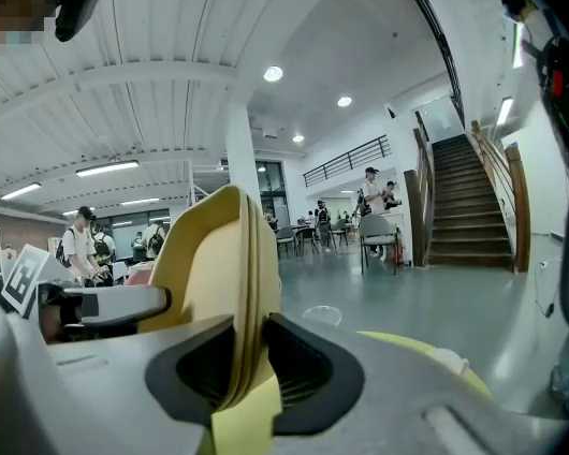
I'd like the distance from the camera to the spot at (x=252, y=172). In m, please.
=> approx. 1.719 m
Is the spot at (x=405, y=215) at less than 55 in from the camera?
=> no
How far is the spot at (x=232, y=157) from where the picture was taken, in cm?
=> approx. 165.4 cm
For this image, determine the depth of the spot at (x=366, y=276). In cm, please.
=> approx. 208.2 cm
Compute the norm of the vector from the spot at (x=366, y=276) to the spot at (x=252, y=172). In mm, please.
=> approx. 1967 mm
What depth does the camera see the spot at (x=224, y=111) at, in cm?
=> approx. 180.6 cm
